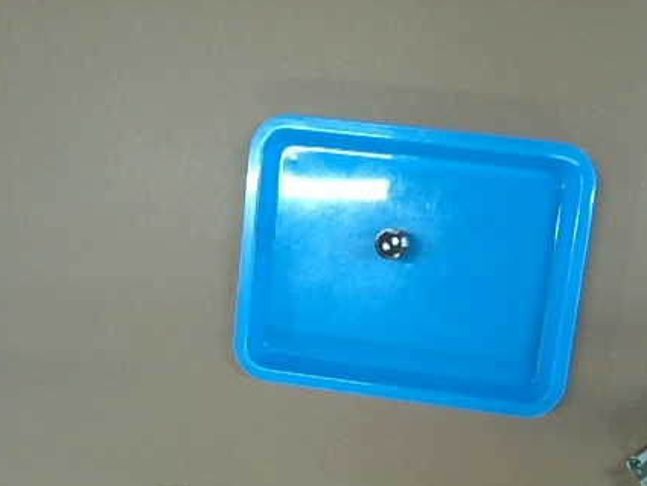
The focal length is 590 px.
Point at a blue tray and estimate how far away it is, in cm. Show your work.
Location: (449, 308)
Edge pixels: (242, 242), (581, 284)
Size in the image = sqrt((581 - 242)^2 + (284 - 242)^2) = 342 px
Actual size ≈ 33.5 cm
Depth = focal length * actual size / size in the image = 590 * 33.5 / 342 = 57.8 cm
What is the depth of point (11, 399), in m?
0.657
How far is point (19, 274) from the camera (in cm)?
63.8
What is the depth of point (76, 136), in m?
0.614
